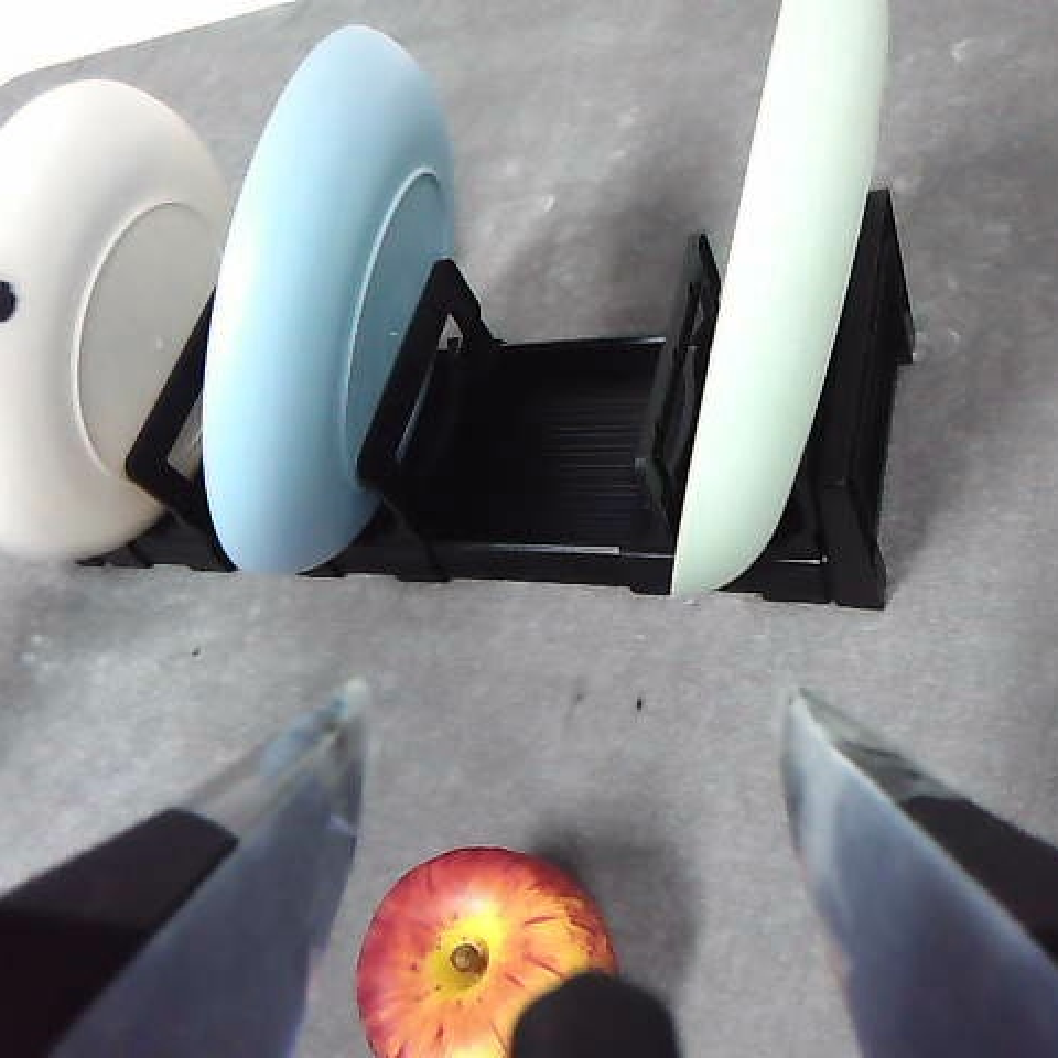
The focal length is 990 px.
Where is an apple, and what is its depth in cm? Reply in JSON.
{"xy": [479, 931], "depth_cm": 27.5}
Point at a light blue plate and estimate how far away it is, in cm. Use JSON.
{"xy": [342, 225], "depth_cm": 29.3}
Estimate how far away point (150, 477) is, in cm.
42.1
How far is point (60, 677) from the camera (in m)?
0.478
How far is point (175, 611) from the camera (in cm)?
47.2
